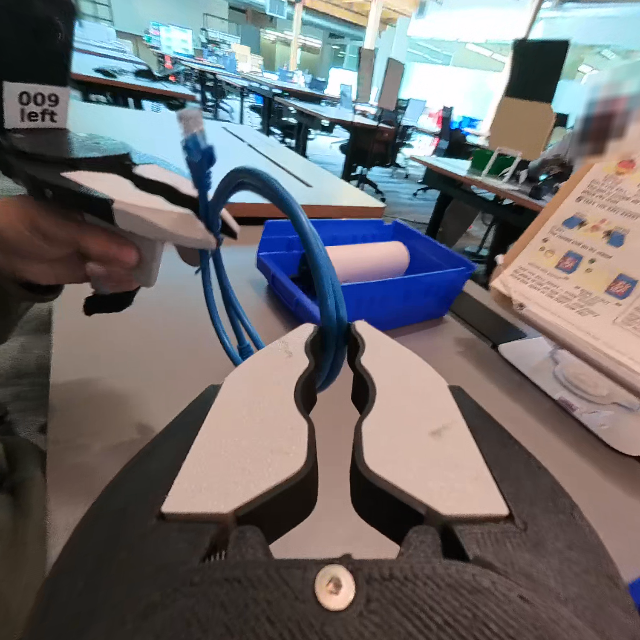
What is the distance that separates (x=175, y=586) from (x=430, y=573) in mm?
38

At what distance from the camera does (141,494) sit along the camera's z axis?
65 millimetres

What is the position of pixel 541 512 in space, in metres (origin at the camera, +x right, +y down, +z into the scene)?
(0.041, 0.036, 0.059)

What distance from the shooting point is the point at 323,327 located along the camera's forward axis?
0.132m

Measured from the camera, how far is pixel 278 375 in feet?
0.321

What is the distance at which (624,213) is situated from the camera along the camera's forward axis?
1.344ft

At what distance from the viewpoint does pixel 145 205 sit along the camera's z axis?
0.204m

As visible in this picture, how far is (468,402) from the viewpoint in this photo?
8.6 cm

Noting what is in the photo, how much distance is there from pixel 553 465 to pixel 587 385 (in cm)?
19.2

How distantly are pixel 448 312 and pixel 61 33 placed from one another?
0.587 meters

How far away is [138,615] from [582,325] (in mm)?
492

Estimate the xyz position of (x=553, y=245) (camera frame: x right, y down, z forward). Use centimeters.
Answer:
(31.0, -9.6, 45.2)

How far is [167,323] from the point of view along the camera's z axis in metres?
0.464

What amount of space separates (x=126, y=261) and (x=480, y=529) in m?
0.238

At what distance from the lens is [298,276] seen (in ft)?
1.984

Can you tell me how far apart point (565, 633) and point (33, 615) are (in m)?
0.075

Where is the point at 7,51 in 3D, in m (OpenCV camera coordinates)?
(-0.170, -0.145, 0.208)

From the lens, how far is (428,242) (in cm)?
62.9
